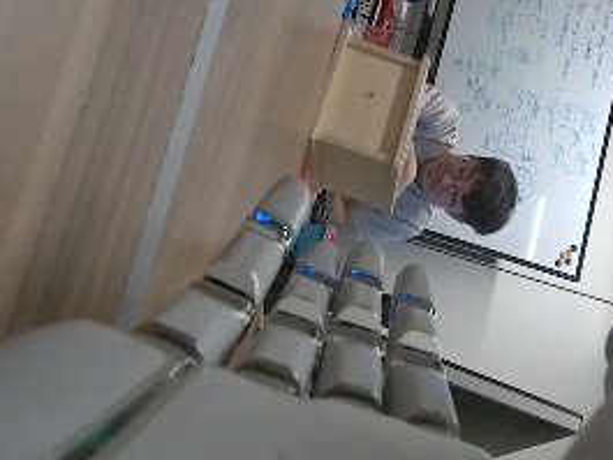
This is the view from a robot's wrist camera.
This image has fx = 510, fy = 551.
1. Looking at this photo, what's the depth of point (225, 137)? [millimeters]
330
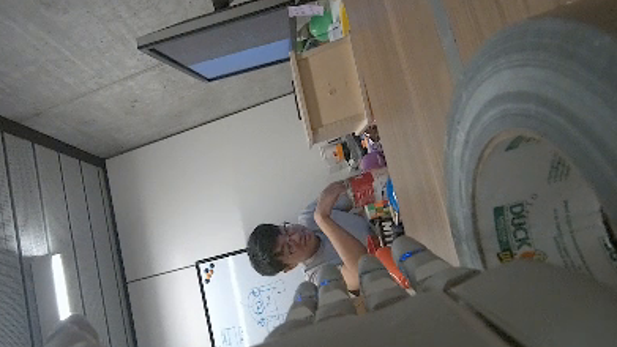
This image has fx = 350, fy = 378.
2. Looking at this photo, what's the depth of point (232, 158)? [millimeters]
2412
